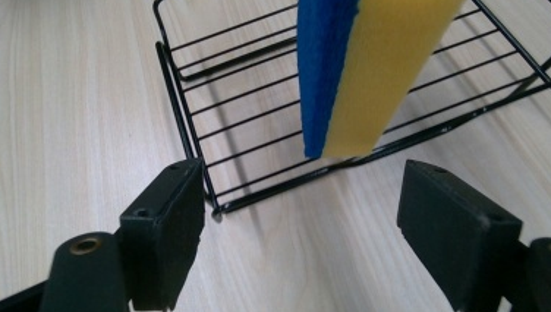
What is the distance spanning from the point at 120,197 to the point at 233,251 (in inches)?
3.36

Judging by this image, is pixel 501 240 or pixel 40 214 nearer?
pixel 501 240

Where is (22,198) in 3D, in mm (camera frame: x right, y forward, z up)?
(-174, 215, -29)

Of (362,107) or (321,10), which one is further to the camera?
(362,107)

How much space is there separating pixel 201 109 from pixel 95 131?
8.0 cm

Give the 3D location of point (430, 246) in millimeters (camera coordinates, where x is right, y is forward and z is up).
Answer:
(42, 87, -25)

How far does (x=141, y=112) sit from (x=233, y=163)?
0.084 meters

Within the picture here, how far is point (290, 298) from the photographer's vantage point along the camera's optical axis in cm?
17.5

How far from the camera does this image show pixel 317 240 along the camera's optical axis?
0.186 meters

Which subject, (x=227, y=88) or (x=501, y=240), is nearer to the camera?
(x=501, y=240)

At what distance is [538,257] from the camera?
0.203ft

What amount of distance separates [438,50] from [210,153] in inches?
6.91

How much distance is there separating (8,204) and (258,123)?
0.593 feet

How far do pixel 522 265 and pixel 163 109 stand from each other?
0.723 ft

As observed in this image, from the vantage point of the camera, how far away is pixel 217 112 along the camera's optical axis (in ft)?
0.742

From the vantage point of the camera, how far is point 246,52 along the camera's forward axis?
0.245 metres

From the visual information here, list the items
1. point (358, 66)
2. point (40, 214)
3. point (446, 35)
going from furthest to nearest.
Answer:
1. point (446, 35)
2. point (40, 214)
3. point (358, 66)

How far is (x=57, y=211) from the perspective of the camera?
208 mm

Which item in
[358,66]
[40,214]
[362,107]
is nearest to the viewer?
[358,66]

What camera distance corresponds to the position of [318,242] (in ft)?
0.608

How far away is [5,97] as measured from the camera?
252 millimetres

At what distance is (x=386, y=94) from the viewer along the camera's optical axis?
11.1cm

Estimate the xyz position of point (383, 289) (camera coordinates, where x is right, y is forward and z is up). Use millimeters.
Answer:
(58, 172, -72)
